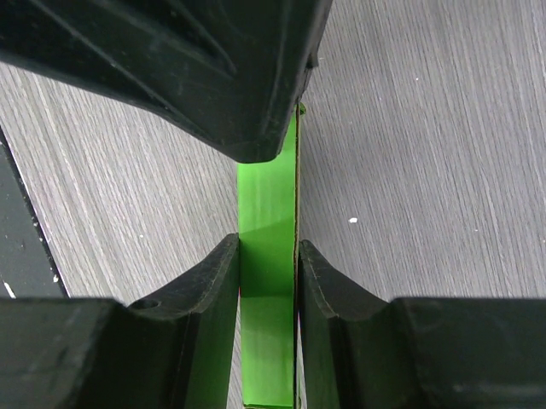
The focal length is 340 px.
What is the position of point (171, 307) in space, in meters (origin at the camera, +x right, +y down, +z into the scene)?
(-0.022, 0.022, 0.072)

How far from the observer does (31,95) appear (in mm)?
196

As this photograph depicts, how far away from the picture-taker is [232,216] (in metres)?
0.211

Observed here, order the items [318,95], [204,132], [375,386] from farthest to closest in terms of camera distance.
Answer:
1. [318,95]
2. [204,132]
3. [375,386]

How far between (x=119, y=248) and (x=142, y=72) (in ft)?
0.575

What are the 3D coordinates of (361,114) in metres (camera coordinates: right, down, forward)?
(0.054, -0.055, 0.206)

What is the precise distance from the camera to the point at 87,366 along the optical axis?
3.1cm

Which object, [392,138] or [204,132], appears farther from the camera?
[392,138]

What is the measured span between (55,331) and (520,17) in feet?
0.898

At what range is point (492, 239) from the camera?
0.727 feet

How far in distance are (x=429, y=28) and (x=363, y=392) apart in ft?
0.719

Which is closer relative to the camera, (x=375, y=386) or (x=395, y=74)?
(x=375, y=386)

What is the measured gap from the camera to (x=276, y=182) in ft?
0.414

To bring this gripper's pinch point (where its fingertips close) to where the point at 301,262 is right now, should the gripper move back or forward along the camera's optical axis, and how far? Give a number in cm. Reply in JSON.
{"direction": "back", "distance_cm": 3.6}

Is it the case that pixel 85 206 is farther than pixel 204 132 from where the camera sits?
Yes

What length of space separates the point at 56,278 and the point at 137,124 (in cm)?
11.1

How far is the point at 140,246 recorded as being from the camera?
0.693 ft

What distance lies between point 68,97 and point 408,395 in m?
0.228

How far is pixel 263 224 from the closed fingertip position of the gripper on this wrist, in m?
0.023

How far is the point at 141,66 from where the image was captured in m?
0.059

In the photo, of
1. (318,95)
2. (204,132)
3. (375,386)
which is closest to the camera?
(375,386)

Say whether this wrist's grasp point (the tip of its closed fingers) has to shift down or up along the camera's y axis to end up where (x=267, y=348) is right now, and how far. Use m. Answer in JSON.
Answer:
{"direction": "down", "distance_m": 0.041}

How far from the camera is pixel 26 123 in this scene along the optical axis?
0.198 metres

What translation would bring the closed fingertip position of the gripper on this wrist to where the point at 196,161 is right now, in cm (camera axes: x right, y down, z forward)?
(-4.5, -4.4, 5.6)

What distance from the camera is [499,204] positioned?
21.8 cm

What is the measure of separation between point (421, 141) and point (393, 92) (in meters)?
0.035

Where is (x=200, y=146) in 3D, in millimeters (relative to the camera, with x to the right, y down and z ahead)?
(-45, -35, 205)
